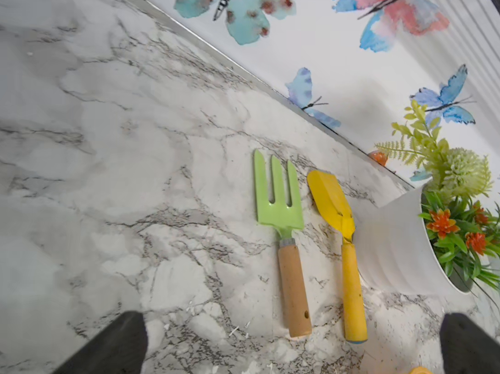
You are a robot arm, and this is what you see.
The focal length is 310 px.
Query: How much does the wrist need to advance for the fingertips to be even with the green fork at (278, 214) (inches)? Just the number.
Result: 8.8
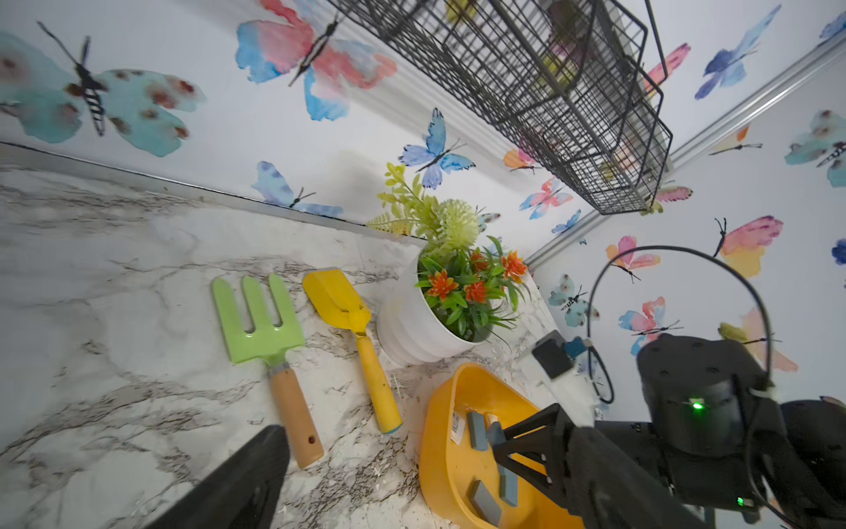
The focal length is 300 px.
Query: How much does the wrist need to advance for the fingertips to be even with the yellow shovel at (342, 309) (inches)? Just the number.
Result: 9.1
